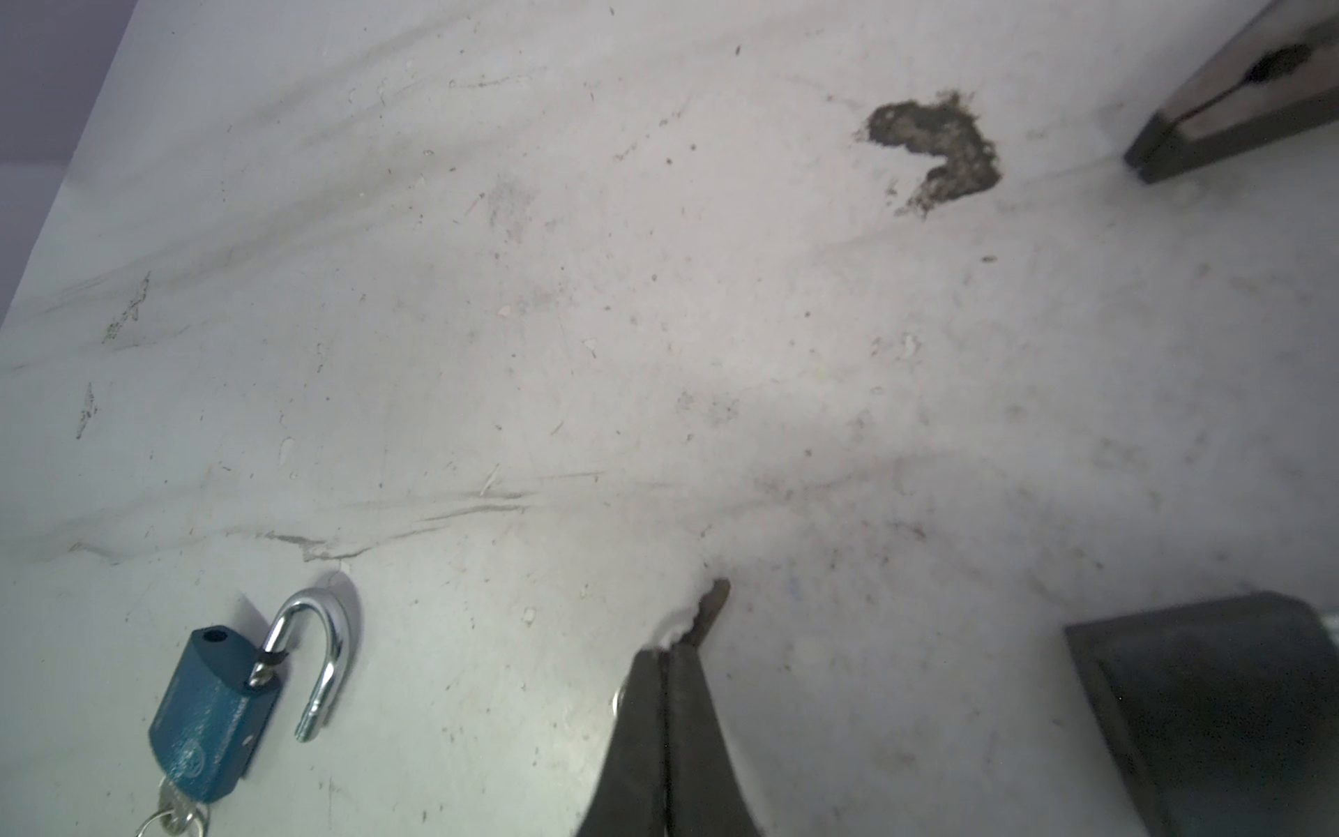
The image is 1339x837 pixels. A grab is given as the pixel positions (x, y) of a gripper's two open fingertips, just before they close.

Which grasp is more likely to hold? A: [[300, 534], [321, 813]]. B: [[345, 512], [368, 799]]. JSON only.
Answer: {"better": "A", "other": "slips"}

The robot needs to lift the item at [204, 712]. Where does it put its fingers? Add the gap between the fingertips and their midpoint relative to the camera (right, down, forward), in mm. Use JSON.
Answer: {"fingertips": [[168, 790], [262, 578]], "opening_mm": 76, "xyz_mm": [-156, 91, 164]}

